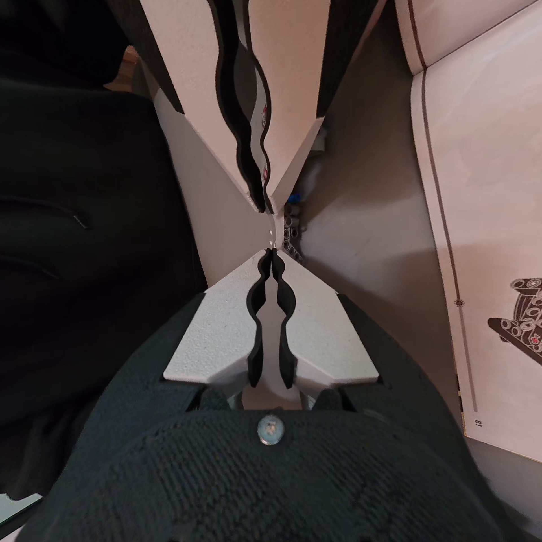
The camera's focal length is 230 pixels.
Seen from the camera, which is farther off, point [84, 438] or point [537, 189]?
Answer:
point [537, 189]
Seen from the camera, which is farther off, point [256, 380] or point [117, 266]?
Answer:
point [117, 266]
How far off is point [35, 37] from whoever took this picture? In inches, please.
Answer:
approx. 8.5 in
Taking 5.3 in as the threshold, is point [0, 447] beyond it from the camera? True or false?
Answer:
true
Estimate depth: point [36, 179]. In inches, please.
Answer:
approx. 8.4 in
